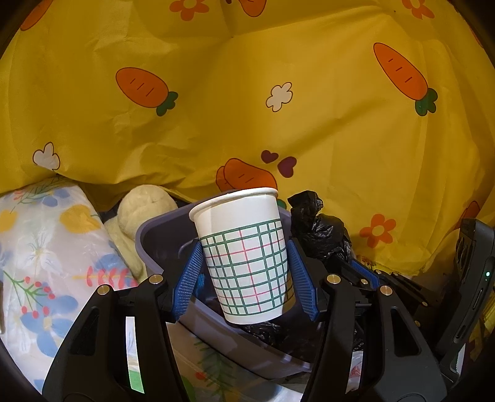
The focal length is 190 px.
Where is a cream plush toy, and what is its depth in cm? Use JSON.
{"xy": [142, 207], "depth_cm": 31.2}
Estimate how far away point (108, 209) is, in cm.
40.1
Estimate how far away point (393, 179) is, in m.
0.281
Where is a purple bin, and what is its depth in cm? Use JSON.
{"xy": [161, 247], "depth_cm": 20.6}
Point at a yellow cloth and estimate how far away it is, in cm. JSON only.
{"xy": [278, 124], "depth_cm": 35.2}
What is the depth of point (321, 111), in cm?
31.2
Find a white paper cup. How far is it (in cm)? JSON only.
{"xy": [244, 260], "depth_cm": 9.5}
